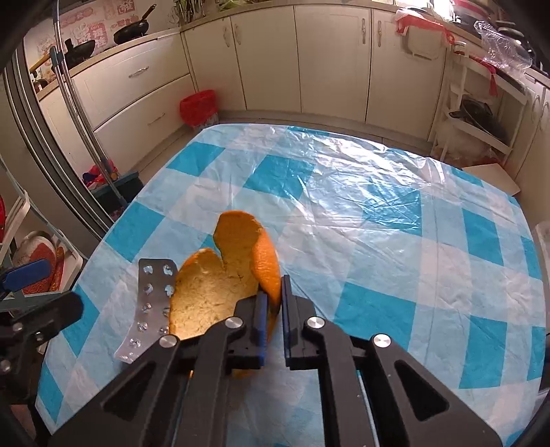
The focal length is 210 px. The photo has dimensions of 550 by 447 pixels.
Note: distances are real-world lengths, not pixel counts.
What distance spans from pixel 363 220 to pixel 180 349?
0.15 meters

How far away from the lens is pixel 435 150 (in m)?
0.75

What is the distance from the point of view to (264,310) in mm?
85

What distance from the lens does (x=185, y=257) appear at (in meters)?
0.15

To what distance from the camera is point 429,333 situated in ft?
0.33

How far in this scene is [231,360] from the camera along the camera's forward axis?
0.06 meters

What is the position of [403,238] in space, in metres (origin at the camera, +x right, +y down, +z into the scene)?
(0.101, 0.006, 0.146)

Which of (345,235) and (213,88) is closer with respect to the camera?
(345,235)

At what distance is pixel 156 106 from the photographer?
0.94m

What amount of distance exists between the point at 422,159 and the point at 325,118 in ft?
3.35

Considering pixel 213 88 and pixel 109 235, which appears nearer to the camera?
pixel 109 235

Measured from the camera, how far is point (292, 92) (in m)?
1.00

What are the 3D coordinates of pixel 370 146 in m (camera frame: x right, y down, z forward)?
(0.113, -0.099, 0.219)

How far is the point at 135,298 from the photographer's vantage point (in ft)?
0.44

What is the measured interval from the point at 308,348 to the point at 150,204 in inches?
8.07

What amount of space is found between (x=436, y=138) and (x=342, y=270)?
104.7 cm

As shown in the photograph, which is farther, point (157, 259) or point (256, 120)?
point (256, 120)

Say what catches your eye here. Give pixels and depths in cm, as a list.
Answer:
- blue-checked tablecloth (378,213): 16.3 cm
- orange peel (220,289): 11.7 cm
- empty silver pill blister (151,303): 13.0 cm
